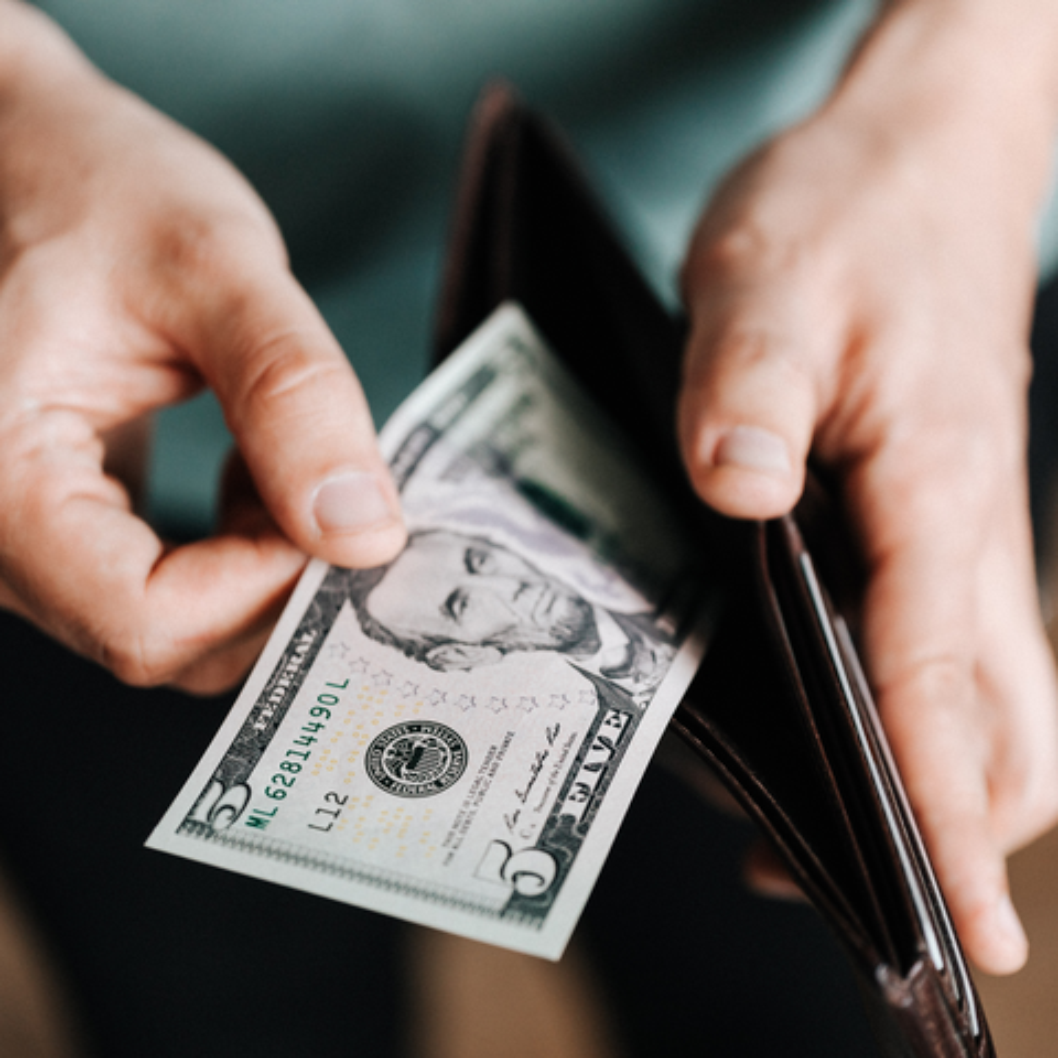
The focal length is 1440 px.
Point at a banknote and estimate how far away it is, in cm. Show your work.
Location: (466, 671)
Endpoints: (347, 900), (598, 411)
Size in the image = √((598 − 347)² + (900 − 411)²) = 550 px
True size ≈ 9.3 cm
Depth = focal length × true size ÷ size in the image = 1440 × 9.3 ÷ 550 = 24.3 cm
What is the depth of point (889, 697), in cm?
26.4
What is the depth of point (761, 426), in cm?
24.3
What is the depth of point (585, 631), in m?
0.255
